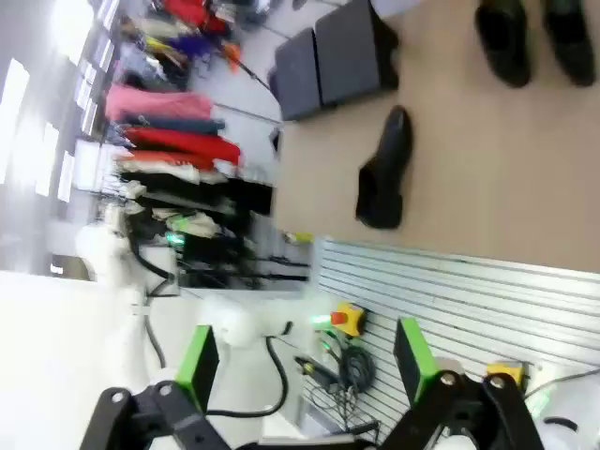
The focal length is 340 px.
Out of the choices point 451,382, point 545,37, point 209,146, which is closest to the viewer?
point 451,382

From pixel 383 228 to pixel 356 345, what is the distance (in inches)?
17.16

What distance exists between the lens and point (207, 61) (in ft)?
18.803

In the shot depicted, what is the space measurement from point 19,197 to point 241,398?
3283 millimetres

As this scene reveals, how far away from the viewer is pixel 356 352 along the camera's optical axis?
0.943 m

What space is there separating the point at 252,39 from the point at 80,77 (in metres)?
2.789

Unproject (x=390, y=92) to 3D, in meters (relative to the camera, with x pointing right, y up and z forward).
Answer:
(0.214, 0.333, 0.756)

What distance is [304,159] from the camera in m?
1.052

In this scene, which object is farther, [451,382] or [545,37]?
[545,37]

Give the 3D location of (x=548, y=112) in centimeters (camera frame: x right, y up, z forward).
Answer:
(41.3, 19.9, 43.9)

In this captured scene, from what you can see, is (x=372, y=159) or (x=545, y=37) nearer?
(x=545, y=37)

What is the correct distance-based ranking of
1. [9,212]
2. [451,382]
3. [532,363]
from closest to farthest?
[451,382], [532,363], [9,212]

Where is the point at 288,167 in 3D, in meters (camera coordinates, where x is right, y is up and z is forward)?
(-0.044, 0.213, 1.129)

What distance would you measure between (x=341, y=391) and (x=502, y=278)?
57.8cm

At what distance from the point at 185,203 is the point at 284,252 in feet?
3.300

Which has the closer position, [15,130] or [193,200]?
[193,200]

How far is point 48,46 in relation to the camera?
2877 millimetres

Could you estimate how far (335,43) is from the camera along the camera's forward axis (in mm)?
789

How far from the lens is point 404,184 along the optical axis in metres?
0.712

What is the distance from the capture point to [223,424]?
1645mm

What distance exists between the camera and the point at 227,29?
418.7cm

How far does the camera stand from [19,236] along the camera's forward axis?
9.430 ft

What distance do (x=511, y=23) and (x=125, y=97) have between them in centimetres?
203.5
